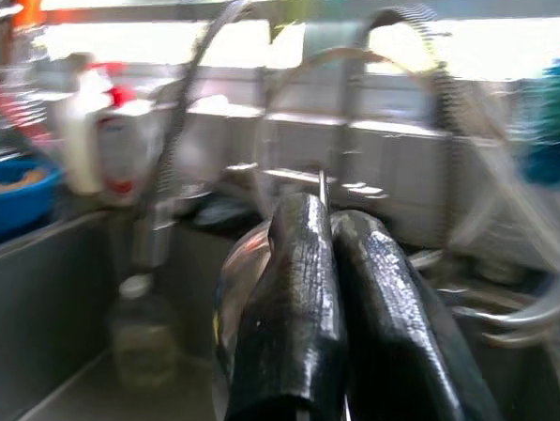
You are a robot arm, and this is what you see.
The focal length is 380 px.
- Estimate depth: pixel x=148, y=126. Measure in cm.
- ~49.3 cm
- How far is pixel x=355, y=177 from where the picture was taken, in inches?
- ~15.8 in
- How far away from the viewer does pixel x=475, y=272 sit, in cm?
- ~38.2 cm
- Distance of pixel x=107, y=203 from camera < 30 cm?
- no
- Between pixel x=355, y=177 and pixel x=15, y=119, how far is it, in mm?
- ~493 mm
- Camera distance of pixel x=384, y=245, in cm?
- ~7.3 cm
